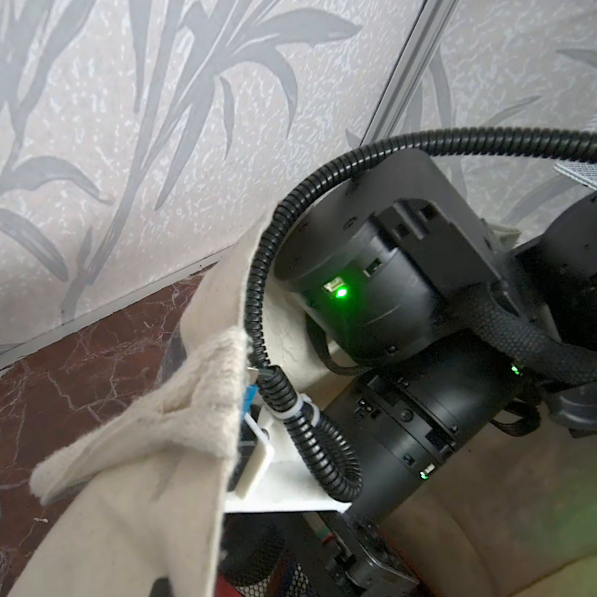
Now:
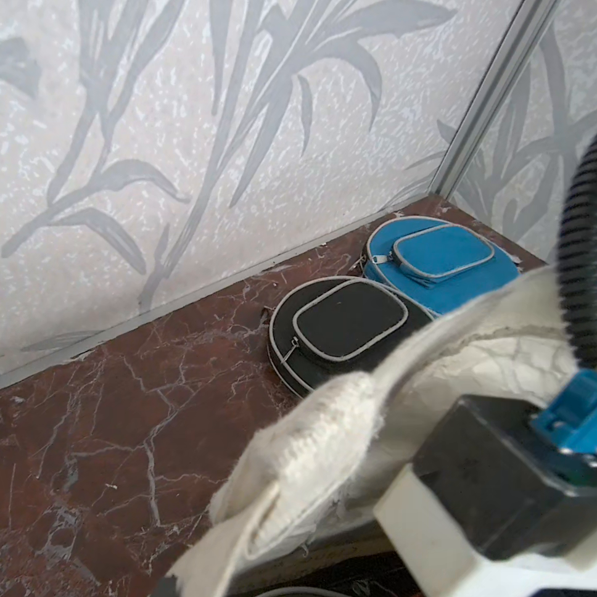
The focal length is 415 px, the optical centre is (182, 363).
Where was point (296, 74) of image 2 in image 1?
[218, 75]
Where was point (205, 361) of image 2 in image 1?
[137, 372]
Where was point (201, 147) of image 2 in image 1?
[124, 146]
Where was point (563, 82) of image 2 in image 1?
[449, 102]
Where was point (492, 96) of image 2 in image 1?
[391, 110]
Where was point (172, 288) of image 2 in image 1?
[97, 295]
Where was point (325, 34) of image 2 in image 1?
[245, 37]
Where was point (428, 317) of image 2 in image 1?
hidden
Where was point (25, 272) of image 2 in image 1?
out of view
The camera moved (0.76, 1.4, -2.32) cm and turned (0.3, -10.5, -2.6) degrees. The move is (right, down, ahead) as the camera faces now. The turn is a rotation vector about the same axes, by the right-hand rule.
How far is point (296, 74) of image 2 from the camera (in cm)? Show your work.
Same point in image 1: (218, 75)
Lens distortion: small, but non-square pixels can throw off triangulation
Depth ~ 45.3 cm
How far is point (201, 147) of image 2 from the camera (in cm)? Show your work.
Same point in image 1: (124, 146)
Lens distortion: small, but non-square pixels can throw off triangulation
Depth ~ 44.6 cm
